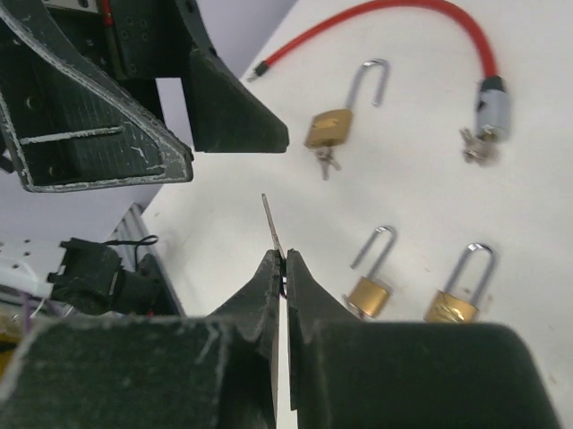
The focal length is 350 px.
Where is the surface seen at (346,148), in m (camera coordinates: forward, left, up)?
(0.414, -0.069, 0.081)

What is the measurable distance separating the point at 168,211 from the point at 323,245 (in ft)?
1.231

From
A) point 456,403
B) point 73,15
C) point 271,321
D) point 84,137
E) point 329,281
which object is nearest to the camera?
point 456,403

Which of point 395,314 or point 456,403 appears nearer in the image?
point 456,403

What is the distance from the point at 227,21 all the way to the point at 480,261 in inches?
27.34

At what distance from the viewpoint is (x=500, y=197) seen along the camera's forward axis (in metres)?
0.276

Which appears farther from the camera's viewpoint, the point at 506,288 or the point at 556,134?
the point at 556,134

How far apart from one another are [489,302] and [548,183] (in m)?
0.101

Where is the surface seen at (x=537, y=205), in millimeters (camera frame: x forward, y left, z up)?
(256, -186, 9)

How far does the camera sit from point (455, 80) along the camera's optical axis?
1.167ft

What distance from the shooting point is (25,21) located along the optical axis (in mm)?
135

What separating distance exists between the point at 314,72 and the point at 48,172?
452 mm

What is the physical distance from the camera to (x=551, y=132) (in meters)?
0.273

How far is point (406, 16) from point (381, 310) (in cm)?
38.5

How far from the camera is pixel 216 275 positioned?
1.526 ft

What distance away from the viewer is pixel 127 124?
0.464 feet

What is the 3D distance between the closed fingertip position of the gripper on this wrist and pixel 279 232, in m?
0.274

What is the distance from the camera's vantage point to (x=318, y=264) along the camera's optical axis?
36.4 cm

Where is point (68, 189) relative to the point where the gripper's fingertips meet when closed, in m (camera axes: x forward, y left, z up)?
(0.006, 0.097, 0.030)

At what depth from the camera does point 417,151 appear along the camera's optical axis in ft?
1.138

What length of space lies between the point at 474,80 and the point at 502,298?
21.7cm

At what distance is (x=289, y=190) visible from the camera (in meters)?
0.447

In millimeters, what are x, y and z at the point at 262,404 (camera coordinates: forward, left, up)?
(63, 5, -34)

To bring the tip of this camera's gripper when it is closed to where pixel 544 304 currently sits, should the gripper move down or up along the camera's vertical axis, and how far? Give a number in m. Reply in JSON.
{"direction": "down", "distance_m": 0.040}

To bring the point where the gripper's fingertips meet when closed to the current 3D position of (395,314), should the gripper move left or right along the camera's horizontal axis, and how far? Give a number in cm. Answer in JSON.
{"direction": "right", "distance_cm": 9.1}

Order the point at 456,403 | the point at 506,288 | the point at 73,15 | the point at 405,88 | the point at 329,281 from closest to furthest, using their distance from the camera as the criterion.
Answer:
the point at 456,403 → the point at 73,15 → the point at 506,288 → the point at 329,281 → the point at 405,88
